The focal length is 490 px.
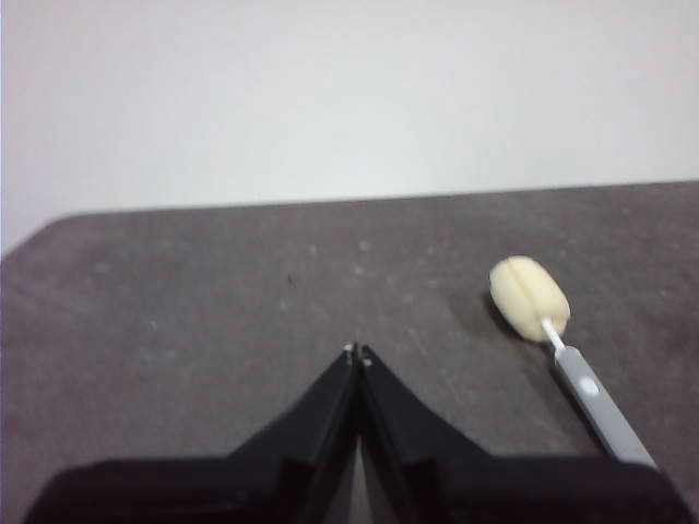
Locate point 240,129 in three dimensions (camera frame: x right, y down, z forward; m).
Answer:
(-0.167, -0.191, 0.709)

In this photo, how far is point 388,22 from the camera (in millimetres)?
673

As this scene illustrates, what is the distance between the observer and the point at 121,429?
32.9 cm

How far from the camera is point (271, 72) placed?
68.4cm

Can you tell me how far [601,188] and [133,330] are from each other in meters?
0.710

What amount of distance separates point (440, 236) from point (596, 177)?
33.8 cm

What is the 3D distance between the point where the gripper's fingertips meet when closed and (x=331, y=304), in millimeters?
347

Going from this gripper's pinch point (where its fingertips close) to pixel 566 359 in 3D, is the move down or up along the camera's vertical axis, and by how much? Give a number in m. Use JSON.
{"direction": "down", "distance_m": 0.045}

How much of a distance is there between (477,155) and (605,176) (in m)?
0.217

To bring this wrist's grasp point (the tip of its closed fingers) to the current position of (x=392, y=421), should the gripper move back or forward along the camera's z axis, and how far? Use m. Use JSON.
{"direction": "back", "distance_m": 0.043}

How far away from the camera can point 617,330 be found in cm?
42.4

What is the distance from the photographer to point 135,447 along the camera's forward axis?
31.4 centimetres

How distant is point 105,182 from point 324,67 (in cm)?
35.6

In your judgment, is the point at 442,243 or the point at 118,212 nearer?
the point at 442,243

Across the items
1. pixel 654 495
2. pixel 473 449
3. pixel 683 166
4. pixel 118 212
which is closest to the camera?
pixel 654 495

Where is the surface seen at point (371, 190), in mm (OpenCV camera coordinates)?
(22, -112, 765)

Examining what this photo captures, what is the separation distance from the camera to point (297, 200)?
757 millimetres

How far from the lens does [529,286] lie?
0.425 meters

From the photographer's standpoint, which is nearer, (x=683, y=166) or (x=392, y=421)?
(x=392, y=421)

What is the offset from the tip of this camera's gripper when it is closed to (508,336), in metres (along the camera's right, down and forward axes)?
(0.127, 0.036, 0.285)

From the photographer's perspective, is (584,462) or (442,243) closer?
(584,462)

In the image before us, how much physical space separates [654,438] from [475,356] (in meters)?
0.129

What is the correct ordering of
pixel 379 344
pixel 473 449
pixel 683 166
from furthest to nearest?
pixel 683 166 → pixel 379 344 → pixel 473 449

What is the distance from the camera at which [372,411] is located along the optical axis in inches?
3.83

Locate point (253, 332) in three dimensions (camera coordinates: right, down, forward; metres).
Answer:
(-0.091, 0.061, 0.433)

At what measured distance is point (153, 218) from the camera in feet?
2.332

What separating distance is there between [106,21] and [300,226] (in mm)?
361
